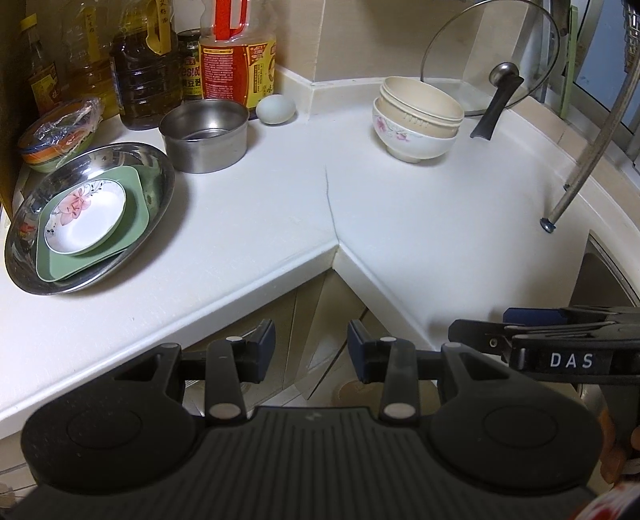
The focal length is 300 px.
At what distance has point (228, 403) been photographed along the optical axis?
0.204ft

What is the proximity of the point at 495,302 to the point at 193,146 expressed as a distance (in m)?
0.36

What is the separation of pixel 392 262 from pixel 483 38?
66.1 cm

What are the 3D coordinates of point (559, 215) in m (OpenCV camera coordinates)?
(0.372, -0.054, 0.335)

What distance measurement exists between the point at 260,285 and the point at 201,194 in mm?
131

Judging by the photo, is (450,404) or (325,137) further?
(325,137)

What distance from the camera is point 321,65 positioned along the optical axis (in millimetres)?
377

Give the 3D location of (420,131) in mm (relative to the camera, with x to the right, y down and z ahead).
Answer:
(128, -144, 320)

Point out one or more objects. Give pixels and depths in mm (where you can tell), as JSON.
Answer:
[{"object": "metal hose", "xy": [588, 160]}, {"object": "small floral plate", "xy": [86, 216], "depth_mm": 256}, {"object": "egg", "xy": [276, 109], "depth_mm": 387}, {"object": "glass pot lid", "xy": [492, 60]}, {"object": "steel dish", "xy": [24, 264]}, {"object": "plastic-wrapped bowl", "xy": [60, 134]}]

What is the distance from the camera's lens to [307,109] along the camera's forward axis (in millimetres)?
416

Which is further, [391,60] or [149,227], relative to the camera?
[391,60]

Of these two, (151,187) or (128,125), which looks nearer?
(151,187)

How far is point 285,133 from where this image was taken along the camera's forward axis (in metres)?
0.40

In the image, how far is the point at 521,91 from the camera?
1.626 feet

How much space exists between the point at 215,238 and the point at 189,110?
208 mm

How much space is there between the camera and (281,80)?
0.43 meters

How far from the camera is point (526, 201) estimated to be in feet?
1.29

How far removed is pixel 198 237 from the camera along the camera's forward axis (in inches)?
10.52
